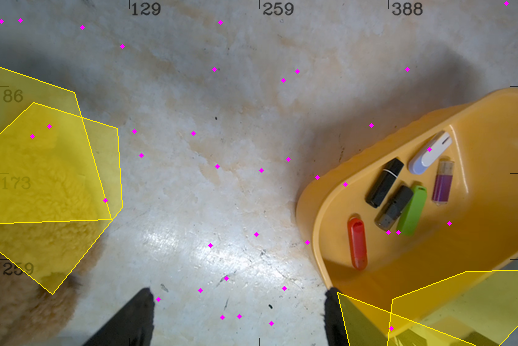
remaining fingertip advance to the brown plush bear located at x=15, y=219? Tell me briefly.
Roughly 0.045 meters ahead of the tips.

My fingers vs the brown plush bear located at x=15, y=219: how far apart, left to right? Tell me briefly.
Roughly 0.146 meters left.

